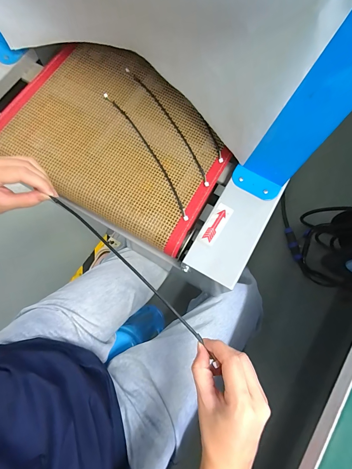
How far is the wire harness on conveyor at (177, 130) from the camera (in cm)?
45.9
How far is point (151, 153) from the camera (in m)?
0.440
